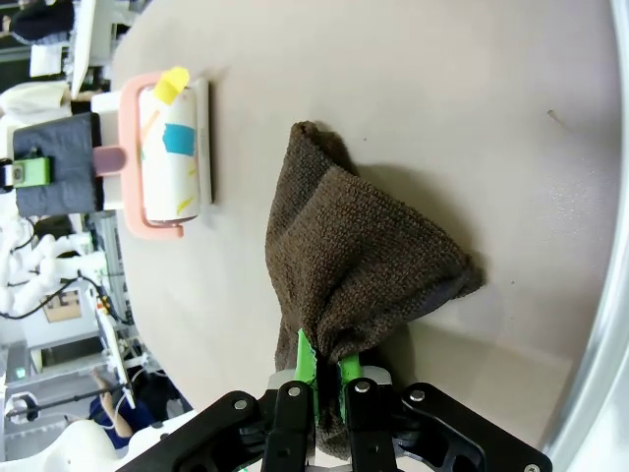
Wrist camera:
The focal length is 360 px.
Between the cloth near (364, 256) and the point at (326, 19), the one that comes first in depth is the cloth near (364, 256).
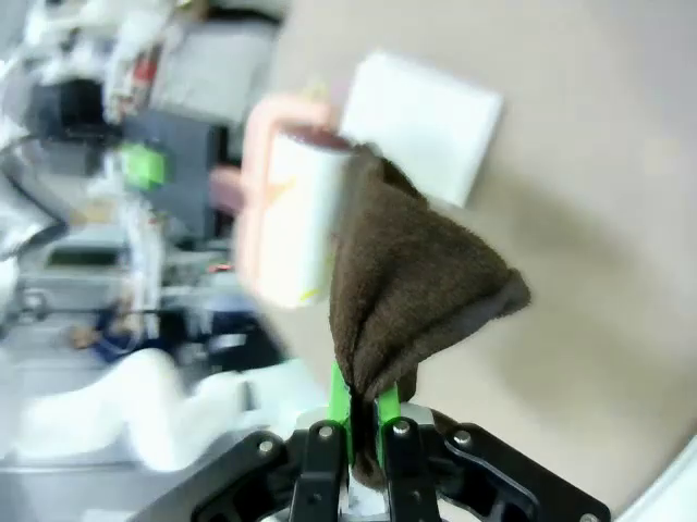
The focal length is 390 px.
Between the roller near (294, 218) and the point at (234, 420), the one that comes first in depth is the roller near (294, 218).
